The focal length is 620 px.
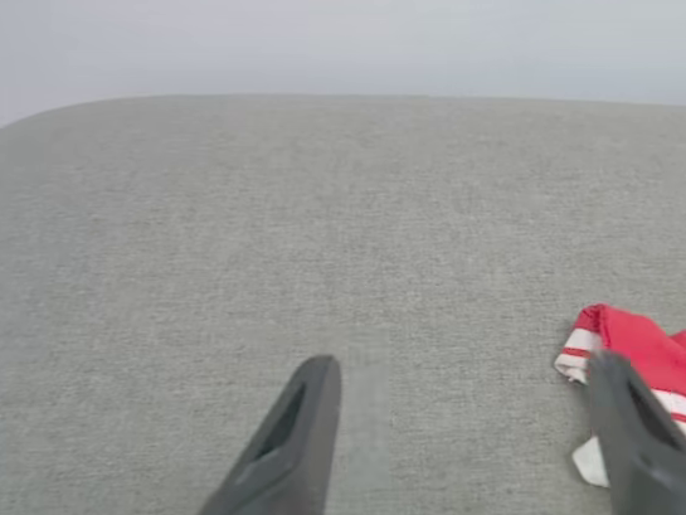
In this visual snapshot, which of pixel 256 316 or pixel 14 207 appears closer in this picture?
pixel 256 316

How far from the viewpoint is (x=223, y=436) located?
0.256m

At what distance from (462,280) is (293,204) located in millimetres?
111

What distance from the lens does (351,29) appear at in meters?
0.560

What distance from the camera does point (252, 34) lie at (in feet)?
1.869

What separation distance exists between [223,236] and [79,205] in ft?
0.306

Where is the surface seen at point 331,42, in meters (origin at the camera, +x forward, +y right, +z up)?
(0.570, -0.010, 0.196)

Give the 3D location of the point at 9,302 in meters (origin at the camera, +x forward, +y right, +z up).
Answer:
(0.326, -0.159, -0.022)

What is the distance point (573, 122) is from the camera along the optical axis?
0.387 metres

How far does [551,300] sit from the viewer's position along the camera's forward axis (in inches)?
11.00

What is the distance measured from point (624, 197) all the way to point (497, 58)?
0.288 m

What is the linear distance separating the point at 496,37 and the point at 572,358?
0.394m

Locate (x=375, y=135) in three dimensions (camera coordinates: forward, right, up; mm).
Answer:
(400, 21, 79)

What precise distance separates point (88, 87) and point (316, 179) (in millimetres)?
339

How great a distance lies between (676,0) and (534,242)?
372mm

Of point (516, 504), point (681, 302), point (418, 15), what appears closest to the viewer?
point (516, 504)

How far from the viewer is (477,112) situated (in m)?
0.409

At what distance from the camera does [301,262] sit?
32.0 cm

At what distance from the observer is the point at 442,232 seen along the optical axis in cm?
32.3

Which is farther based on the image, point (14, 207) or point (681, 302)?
point (14, 207)

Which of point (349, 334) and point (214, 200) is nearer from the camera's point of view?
point (349, 334)

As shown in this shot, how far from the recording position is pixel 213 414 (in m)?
0.264

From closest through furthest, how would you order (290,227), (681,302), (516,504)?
(516,504) → (681,302) → (290,227)
